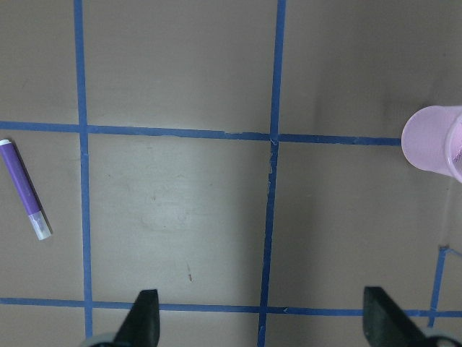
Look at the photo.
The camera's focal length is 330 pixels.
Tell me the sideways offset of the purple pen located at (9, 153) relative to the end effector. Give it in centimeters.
29.2 centimeters left.
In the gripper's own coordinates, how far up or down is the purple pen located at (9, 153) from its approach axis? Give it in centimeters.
5.5 centimeters up.
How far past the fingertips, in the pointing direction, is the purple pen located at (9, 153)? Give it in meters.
About 0.259 meters.
